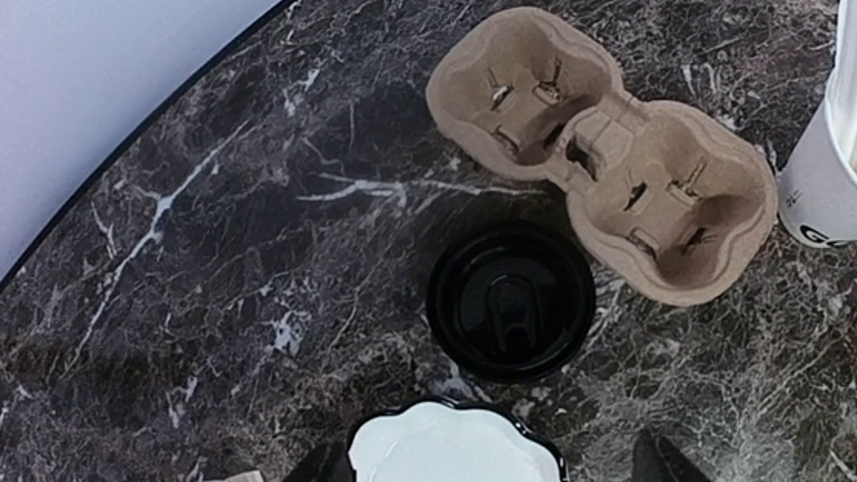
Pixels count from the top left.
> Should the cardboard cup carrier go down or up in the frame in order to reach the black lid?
down
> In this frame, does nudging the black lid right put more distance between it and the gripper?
yep
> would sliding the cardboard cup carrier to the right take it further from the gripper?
yep
